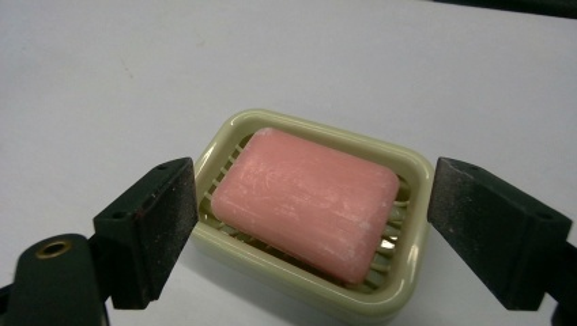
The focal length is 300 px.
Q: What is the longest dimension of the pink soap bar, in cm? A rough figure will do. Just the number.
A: 7
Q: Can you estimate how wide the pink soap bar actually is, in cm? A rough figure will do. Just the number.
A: 5
